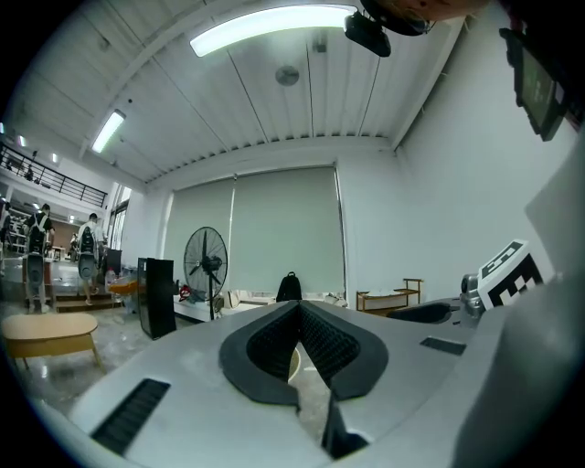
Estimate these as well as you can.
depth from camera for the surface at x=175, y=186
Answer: It's about 2.22 m away.
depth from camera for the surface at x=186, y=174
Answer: It's about 2.07 m away.
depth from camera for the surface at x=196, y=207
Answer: It's about 2.20 m away.
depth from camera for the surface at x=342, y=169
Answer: It's about 1.78 m away.
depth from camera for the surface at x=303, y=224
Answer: It's about 1.88 m away.
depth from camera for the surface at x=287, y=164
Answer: It's about 2.02 m away.
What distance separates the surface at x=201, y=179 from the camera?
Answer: Maybe 2.18 m.
